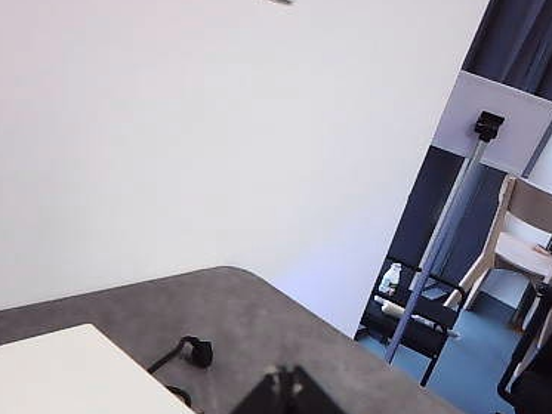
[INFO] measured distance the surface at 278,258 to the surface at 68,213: 0.54 metres.
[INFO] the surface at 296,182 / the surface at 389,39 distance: 0.33 metres.
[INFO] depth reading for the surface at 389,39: 1.32 metres.
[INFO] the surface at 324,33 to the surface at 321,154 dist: 0.25 metres.
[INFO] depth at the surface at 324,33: 1.16 metres.
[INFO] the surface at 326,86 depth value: 1.23 metres.
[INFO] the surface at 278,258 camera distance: 1.36 metres.
